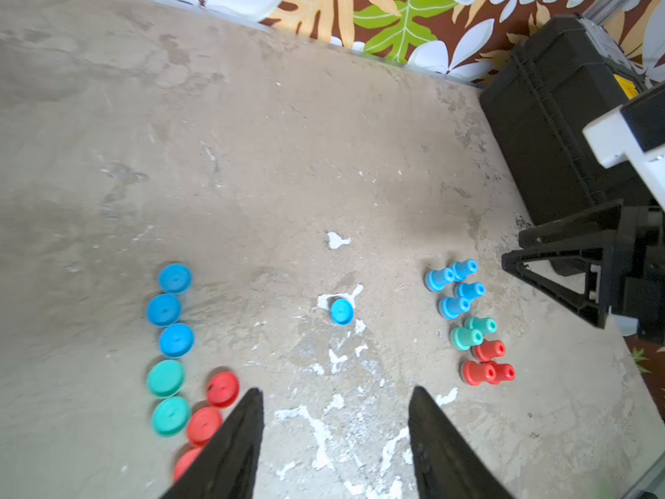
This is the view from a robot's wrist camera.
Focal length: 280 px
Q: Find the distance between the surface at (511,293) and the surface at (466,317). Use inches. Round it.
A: approximately 4 in
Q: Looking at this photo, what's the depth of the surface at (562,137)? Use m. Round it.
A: approximately 0.45 m
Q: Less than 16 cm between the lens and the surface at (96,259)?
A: nope
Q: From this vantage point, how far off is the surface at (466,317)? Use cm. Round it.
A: approximately 38 cm
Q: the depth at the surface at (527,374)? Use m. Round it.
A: approximately 0.39 m
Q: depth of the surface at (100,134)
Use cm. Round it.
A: approximately 28 cm
